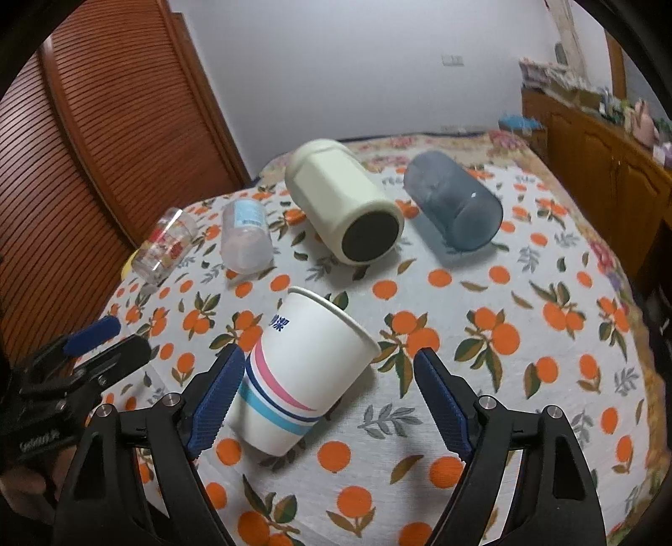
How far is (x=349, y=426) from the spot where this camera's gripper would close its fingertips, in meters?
0.059

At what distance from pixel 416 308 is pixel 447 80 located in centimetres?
209.3

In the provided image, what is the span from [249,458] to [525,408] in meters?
0.185

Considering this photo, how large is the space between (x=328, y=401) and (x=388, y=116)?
7.023 ft

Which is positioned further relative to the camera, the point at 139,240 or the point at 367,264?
the point at 139,240

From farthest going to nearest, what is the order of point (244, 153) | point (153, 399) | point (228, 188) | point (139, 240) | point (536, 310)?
1. point (244, 153)
2. point (228, 188)
3. point (139, 240)
4. point (153, 399)
5. point (536, 310)

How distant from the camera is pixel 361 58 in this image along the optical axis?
4.532 ft

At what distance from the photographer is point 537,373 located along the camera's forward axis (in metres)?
0.125

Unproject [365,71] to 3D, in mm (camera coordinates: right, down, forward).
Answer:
(271, -1550, 1464)

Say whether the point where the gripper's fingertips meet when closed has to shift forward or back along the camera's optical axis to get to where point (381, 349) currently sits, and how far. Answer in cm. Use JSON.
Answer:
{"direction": "forward", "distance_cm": 4.6}

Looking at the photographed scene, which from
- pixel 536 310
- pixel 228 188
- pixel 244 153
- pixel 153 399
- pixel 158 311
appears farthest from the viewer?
pixel 244 153

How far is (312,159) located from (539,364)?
0.881 ft

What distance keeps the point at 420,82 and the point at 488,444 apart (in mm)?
2163

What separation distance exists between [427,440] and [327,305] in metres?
0.102

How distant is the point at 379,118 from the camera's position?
174.7cm

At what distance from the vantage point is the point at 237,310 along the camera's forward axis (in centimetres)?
23.6

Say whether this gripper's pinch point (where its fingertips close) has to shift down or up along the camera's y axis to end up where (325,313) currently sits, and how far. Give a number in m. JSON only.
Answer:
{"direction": "up", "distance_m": 0.020}

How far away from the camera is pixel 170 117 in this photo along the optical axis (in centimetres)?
78.4

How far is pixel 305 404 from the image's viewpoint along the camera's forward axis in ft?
0.379

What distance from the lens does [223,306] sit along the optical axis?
0.802 feet

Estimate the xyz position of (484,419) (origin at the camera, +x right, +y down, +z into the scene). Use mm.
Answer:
(50, 45, 63)

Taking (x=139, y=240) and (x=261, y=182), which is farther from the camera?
(x=261, y=182)

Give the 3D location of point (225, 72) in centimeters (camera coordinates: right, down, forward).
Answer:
(-87.5, -174.1, 153.1)

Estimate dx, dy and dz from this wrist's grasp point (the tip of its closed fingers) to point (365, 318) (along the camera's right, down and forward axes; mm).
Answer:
(27, -6, 68)

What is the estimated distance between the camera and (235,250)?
0.797 feet

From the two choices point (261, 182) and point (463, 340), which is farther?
point (261, 182)

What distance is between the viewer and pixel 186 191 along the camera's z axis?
936mm
